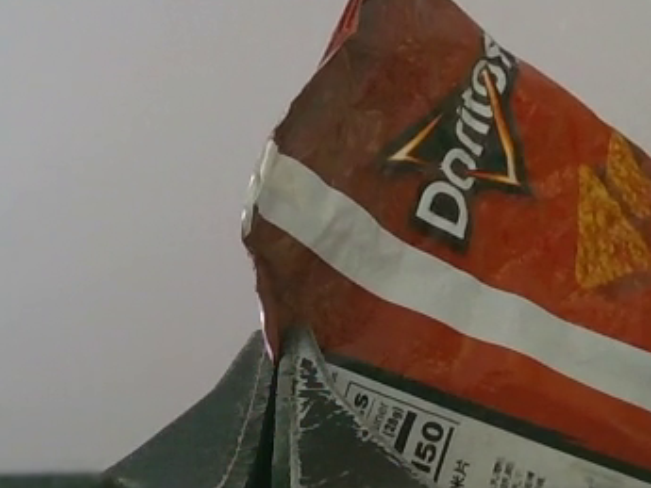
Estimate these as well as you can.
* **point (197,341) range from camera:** 0.49 meters.
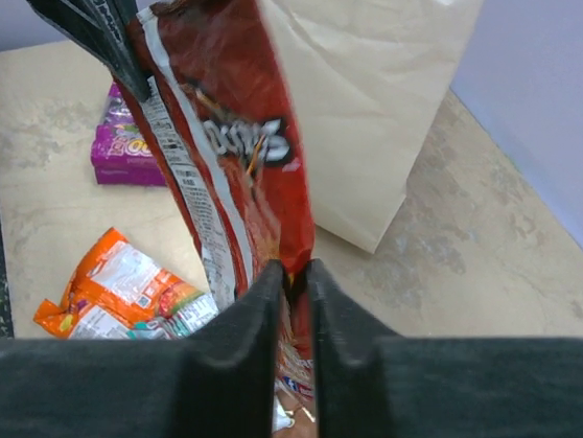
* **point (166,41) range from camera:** 0.16 meters.
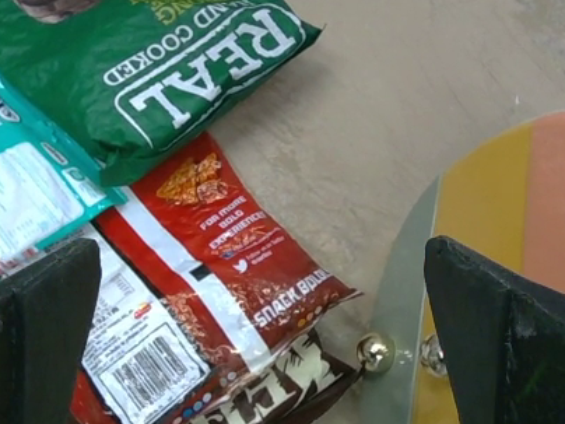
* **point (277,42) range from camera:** 0.37 meters.
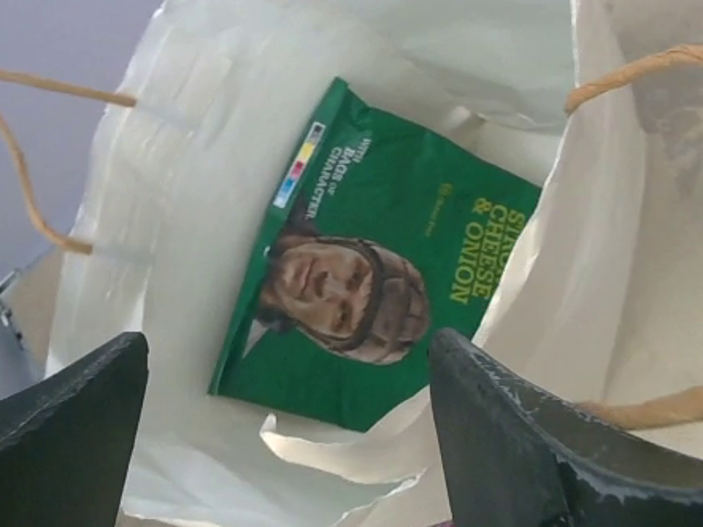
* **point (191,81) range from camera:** 0.27 meters.
